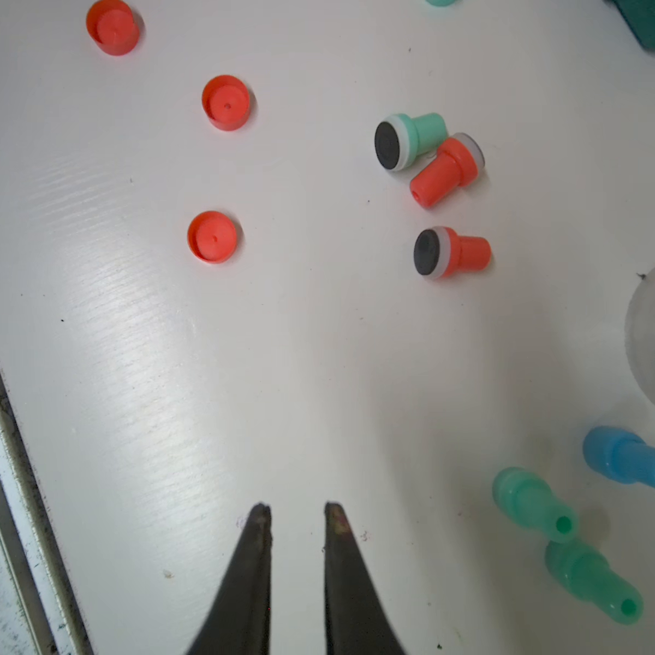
<question>In OpenGL-style texture coordinates with v = 0 at the bottom of the image, which has the greater v, the teal stamp at [410, 140] or the blue capped stamp at [631, 460]?
(A) the blue capped stamp
(B) the teal stamp</question>
<answer>B</answer>
<question>With the picture turned half a revolution, where would the teal stamp at [410, 140] lie relative to the gripper, left or right?
(A) left
(B) right</question>
<answer>A</answer>
<question>Filling the blank in 'the blue capped stamp at [631, 460] is to the ___ of the teal stamp at [410, 140]', which word makes it false, left or right?
(A) right
(B) left</question>
<answer>B</answer>
<question>Someone sharing the camera's viewpoint is told to glance toward the blue capped stamp at [631, 460]. With 12 o'clock straight ahead, should they glance nearer 9 o'clock or 3 o'clock?
(A) 9 o'clock
(B) 3 o'clock</question>
<answer>B</answer>
